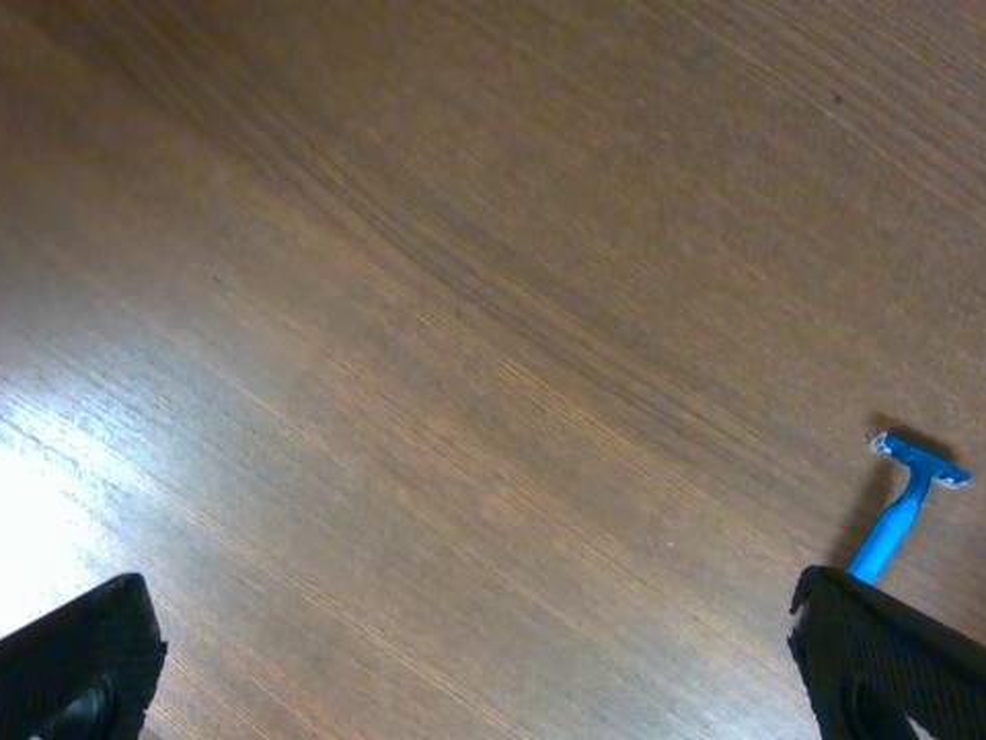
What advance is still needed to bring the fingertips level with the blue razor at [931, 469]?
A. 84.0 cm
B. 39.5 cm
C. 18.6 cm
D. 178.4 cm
C.
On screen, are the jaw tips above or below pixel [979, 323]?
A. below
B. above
A.
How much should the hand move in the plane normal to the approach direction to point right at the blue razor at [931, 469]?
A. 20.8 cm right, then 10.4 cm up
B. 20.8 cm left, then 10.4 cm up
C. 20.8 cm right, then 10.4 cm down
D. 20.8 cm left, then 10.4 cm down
C.
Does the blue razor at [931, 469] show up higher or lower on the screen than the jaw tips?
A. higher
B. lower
A.
